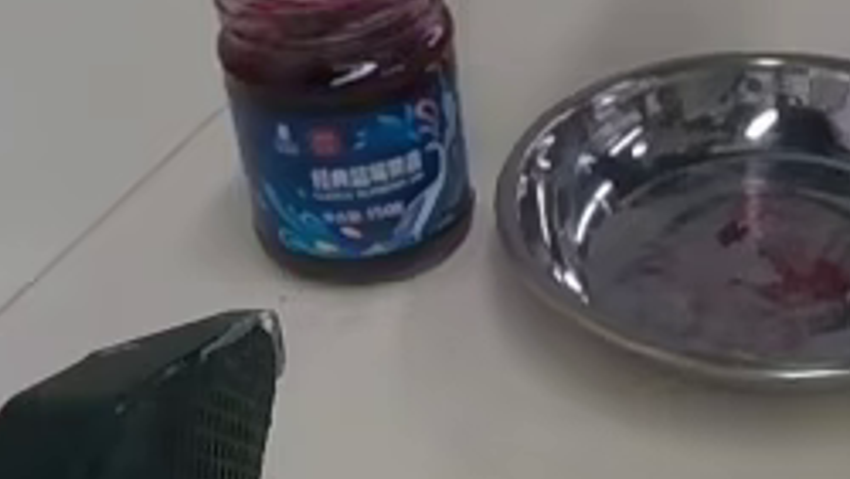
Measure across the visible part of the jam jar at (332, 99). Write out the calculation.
Actual span: about 5.1 cm
Edges: (232, 112), (452, 85)
Span in the image = sqrt((452 - 232)^2 + (112 - 85)^2) = 222 px
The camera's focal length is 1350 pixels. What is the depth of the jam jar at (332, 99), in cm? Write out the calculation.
Distance = focal length * actual span / span in the image = 1350 * 5.1 / 222 = 31.0 cm
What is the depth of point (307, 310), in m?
0.33
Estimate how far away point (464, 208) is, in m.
0.35
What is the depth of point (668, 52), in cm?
43.4
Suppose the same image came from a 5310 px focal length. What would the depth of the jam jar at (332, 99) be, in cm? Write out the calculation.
Distance = focal length * actual span / span in the image = 5310 * 5.1 / 222 = 122.0 cm
